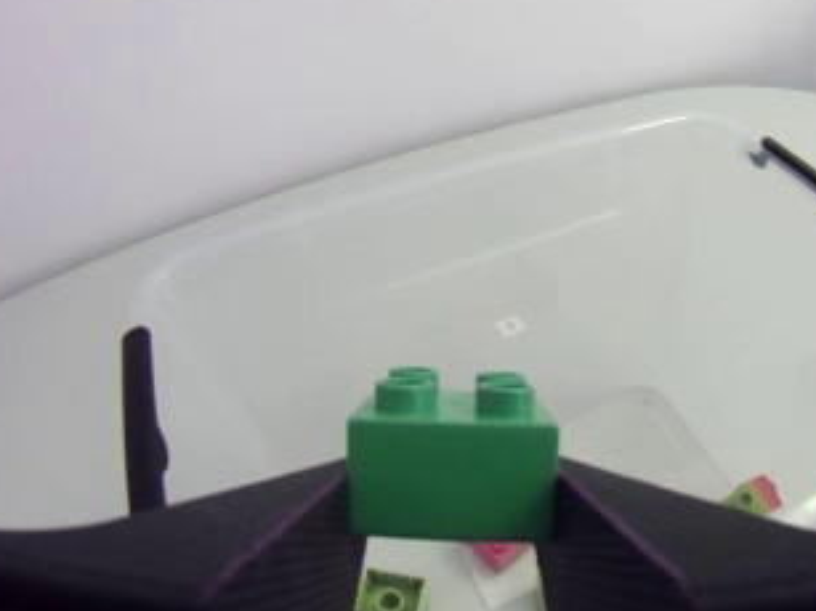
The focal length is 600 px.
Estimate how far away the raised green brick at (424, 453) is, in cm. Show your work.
True size ~ 3.4 cm
Opposite edges: (346, 452), (558, 457)
Apparent size = sqrt((558 - 346)**2 + (457 - 452)**2) = 212 px
Distance from the camera = focal length * true size / apparent size = 600 * 3.4 / 212 = 9.6 cm
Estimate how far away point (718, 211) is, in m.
0.282
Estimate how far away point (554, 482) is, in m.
0.093
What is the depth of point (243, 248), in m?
0.222
